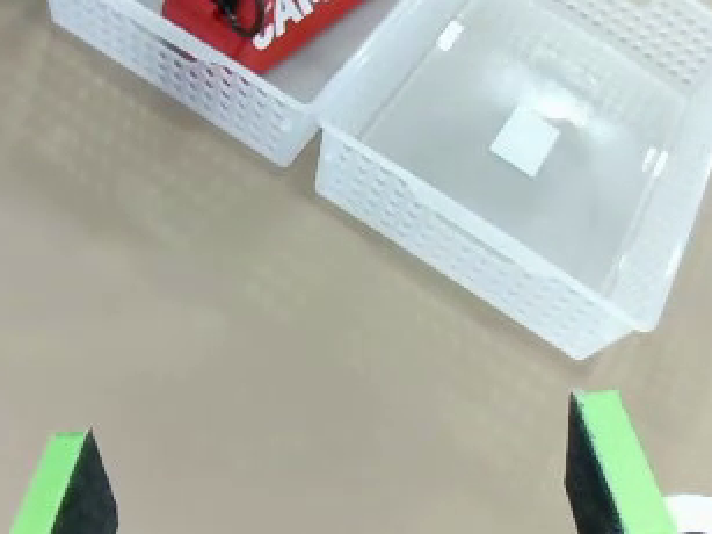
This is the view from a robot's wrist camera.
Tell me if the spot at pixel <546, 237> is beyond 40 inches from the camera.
no
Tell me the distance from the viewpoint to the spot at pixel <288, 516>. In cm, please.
41.8 centimeters
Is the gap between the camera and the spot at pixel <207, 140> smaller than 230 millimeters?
no
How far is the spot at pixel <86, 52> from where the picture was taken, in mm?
520 millimeters
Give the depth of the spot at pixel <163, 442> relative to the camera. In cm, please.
42.0 centimeters
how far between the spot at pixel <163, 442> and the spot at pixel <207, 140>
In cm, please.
19.1 centimeters
